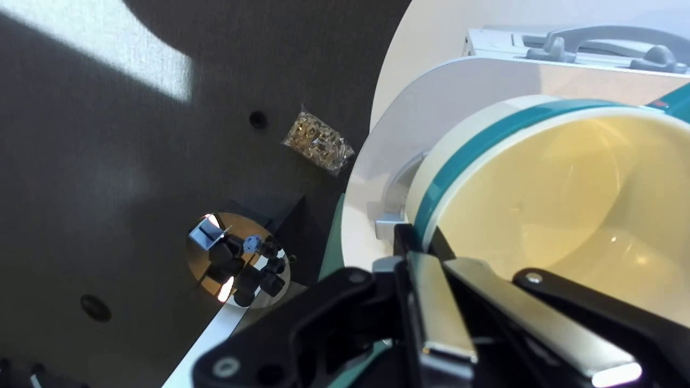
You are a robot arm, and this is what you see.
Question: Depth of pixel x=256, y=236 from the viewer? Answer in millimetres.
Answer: 1483mm

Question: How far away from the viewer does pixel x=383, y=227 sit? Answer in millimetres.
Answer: 316mm

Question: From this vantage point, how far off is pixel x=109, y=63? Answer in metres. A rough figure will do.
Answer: 1.72m

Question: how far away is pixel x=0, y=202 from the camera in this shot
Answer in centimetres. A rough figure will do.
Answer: 227cm

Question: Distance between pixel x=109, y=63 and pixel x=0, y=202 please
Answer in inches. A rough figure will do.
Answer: 50in

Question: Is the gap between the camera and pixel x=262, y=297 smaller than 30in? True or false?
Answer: False

